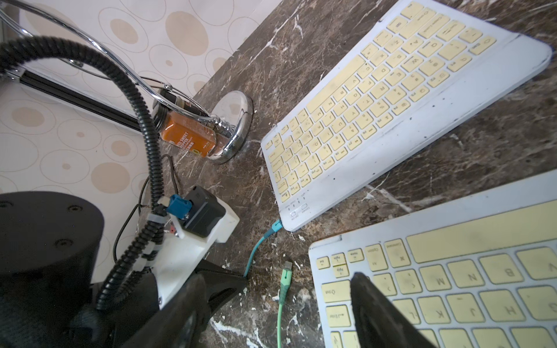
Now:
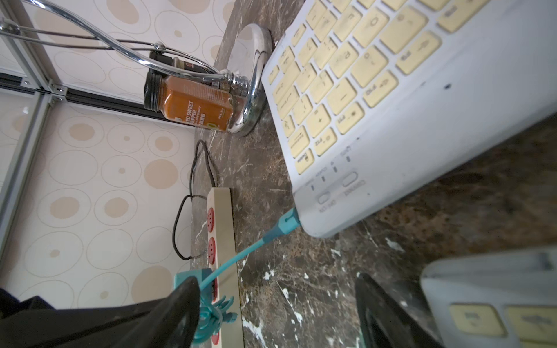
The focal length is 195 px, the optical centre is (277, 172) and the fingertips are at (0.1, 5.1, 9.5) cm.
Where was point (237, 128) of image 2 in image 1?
[215, 157]
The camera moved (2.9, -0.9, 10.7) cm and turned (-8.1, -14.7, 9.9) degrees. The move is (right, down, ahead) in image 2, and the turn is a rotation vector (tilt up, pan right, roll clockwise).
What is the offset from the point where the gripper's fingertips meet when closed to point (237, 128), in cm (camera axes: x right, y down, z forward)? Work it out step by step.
Match in image 1: (215, 157)
Lens distortion: small
Corrected for the turn = (215, 157) rotated by (8.1, 14.7, -9.9) degrees = (262, 137)
Disparity in x = 262 - 237 = 25 px
Pixels from centre = 262 - 277 = -15 px
Depth = (focal length * move right - pixels from centre * move ahead) / disparity = (195 * 2.9 - (-15) * 10.7) / 25 = (565.5 - (-160.5)) / 25 = 726 / 25 = 29.0 cm
Right of the camera ≈ -6.0 cm
Down from the camera ≈ -6.2 cm
From the fingertips = (right, down, depth) - fingertips = (-6.0, -6.2, 29.0) - (0.1, 5.1, 9.5) = (-6.1, -11.3, 19.5) cm
Would the fingertips close on that exact spot? no
